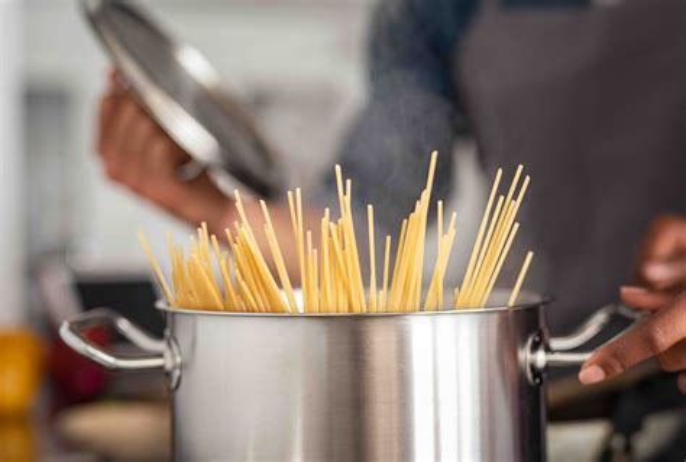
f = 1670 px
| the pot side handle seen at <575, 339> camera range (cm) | 105 |
